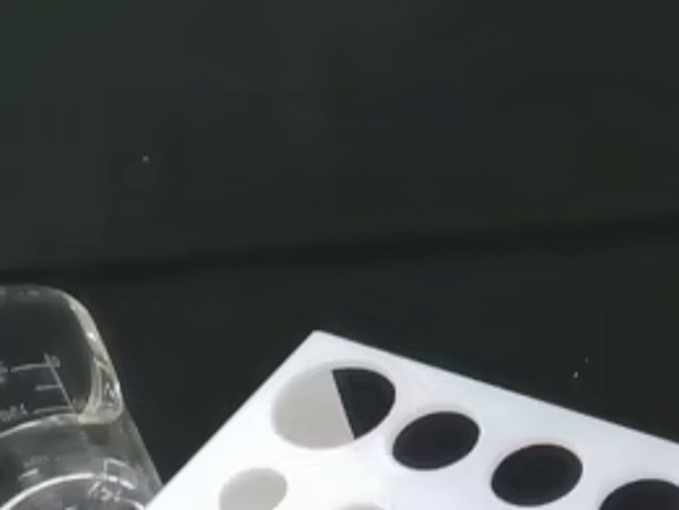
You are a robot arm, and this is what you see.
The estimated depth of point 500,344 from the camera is 536mm.
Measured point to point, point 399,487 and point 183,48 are 417mm apart.
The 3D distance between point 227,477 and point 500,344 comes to 170mm.
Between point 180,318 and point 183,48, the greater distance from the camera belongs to point 183,48.
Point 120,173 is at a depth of 674mm.
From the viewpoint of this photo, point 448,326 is 550mm away.
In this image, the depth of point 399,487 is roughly 370mm.
